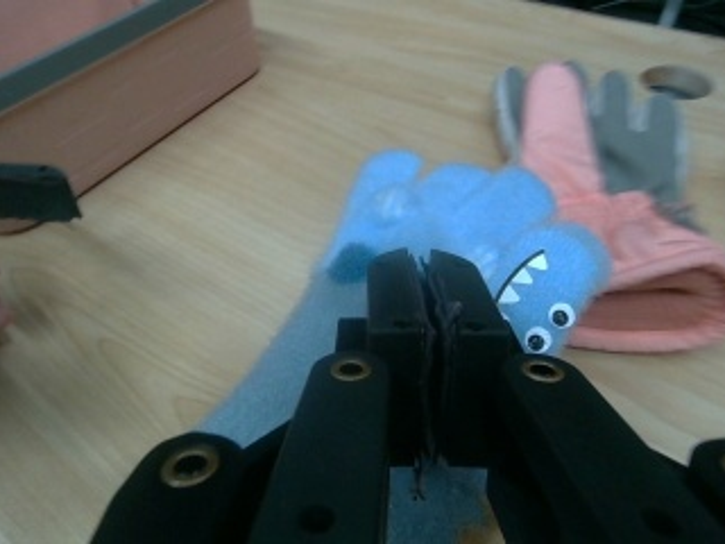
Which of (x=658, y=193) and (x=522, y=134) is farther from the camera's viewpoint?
(x=522, y=134)

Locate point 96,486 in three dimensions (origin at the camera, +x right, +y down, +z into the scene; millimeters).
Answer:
(-112, 90, 207)

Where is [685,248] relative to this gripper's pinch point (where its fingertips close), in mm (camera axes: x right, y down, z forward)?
(122, -16, 86)

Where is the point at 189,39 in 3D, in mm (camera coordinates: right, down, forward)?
(-120, -162, 342)

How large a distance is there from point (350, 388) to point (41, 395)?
0.764ft

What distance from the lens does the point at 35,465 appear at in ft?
0.705

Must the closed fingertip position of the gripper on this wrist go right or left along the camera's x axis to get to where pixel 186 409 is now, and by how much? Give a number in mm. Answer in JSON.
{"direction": "left", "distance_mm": 91}

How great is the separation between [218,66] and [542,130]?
9.77 inches

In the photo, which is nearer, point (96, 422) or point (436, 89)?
point (96, 422)

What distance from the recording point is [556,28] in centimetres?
43.4

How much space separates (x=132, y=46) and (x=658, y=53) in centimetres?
39.7

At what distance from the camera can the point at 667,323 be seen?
0.217 metres

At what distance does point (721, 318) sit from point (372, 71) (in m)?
0.310

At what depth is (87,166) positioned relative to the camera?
0.320m

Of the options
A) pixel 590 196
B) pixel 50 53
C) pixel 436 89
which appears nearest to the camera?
pixel 590 196

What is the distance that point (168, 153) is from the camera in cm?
35.4

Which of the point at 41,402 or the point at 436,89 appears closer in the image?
the point at 41,402

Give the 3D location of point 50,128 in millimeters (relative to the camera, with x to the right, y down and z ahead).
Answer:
(-183, -85, 289)

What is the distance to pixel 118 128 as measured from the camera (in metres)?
0.327

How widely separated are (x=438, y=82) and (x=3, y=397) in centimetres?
34.9

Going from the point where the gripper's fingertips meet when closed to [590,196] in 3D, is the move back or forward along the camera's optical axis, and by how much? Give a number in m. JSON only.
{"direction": "forward", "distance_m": 0.127}

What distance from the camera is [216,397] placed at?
0.229m

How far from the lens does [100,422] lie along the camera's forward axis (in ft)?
0.739

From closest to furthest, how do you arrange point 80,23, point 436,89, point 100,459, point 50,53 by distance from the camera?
point 100,459 → point 50,53 → point 436,89 → point 80,23

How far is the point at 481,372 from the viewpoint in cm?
7.2

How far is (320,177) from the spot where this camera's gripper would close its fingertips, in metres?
0.227

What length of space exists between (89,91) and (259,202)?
12.1cm
